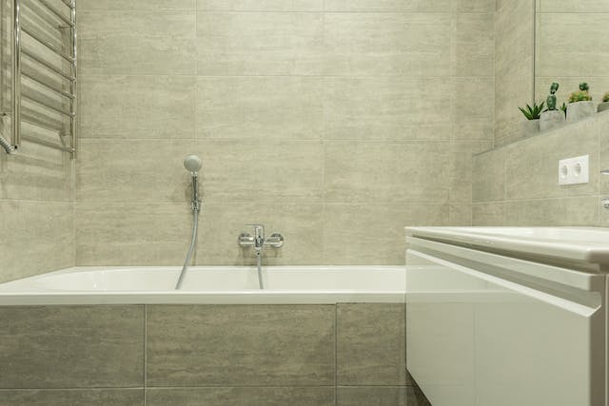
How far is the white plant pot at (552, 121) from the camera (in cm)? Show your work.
Endpoints: (539, 120), (565, 120)
Actual span ≈ 9.9 cm
Apparent span = 565 − 539 = 26 px
Focal length ≈ 480 px
Depth = focal length × actual span ÷ apparent span = 480 × 9.9 ÷ 26 = 182.8 cm
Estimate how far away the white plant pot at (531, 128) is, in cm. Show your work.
Endpoints: (521, 128), (539, 128)
Actual span ≈ 7.6 cm
Apparent span = 539 − 521 = 18 px
Depth = focal length × actual span ÷ apparent span = 480 × 7.6 ÷ 18 = 202.7 cm
